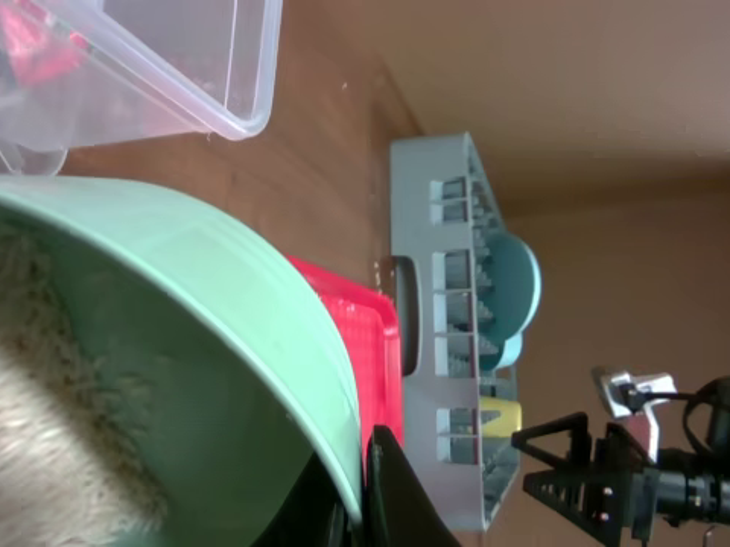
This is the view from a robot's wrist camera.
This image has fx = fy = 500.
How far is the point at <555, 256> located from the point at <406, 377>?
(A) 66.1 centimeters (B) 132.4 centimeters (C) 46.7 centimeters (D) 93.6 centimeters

(A)

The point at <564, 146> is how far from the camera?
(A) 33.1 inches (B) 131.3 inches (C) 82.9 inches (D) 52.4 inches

(A)

